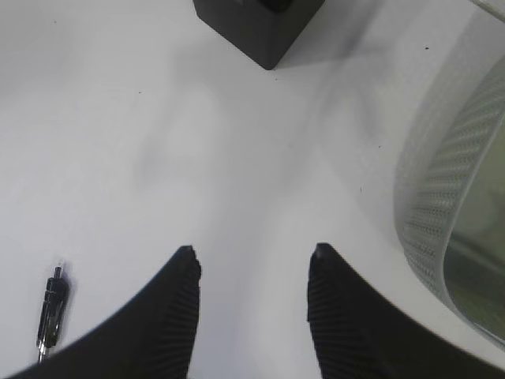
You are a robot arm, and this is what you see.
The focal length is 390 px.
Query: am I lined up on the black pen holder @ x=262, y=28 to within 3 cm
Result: no
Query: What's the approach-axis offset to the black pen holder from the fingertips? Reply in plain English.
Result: Depth-wise, along the approach, the black pen holder lies in front of the fingers by 14 cm.
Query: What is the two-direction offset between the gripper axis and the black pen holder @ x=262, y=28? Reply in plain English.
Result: Aligning the claw with the black pen holder @ x=262, y=28 in the gripper's own frame takes 1 cm right and 6 cm up.
